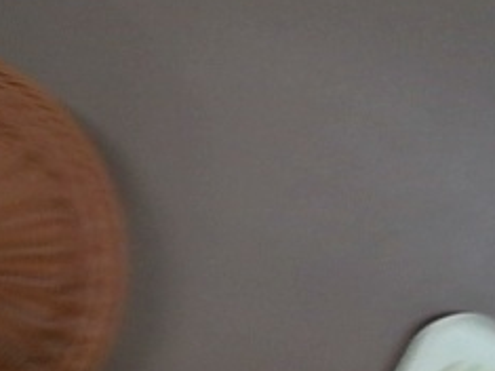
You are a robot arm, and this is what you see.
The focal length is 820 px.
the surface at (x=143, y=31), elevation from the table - 0mm
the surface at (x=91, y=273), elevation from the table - 30mm
